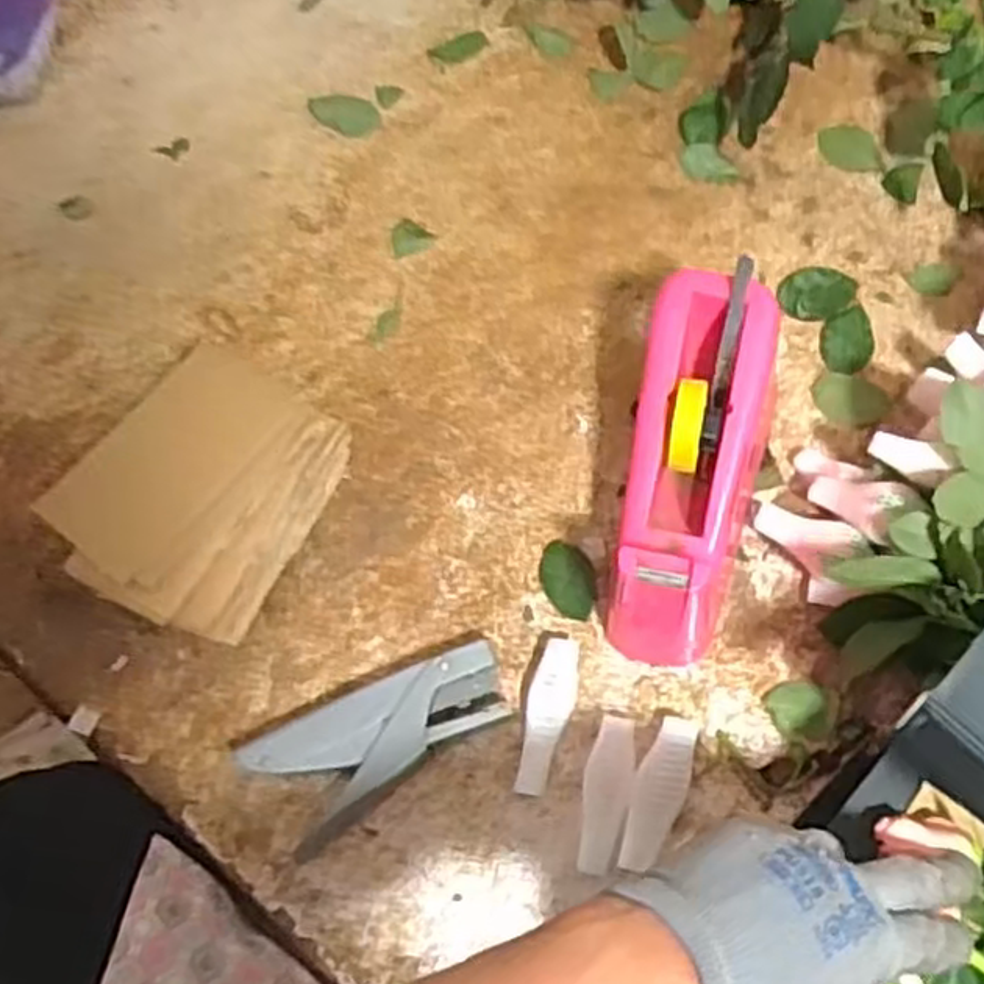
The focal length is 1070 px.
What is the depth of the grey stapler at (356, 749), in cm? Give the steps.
Edge pixels: (275, 776), (487, 639)
Actual size ≈ 14.0 cm
Apparent size = sqrt((487 - 275)^2 + (776 - 639)^2) = 252 px
Distance from the camera = focal length * actual size / apparent size = 1070 * 14.0 / 252 = 59.4 cm
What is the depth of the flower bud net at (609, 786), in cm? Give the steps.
Edge pixels: (618, 715), (592, 877)
Actual size ≈ 9.2 cm
Apparent size = sqrt((618 - 592)^2 + (877 - 715)^2) = 164 px
Distance from the camera = focal length * actual size / apparent size = 1070 * 9.2 / 164 = 60.0 cm
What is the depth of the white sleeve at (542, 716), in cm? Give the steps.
Edge pixels: (562, 635), (530, 798)
Actual size ≈ 9.5 cm
Apparent size = sqrt((562 - 530)^2 + (798 - 635)^2) = 166 px
Distance from the camera = focal length * actual size / apparent size = 1070 * 9.5 / 166 = 61.2 cm
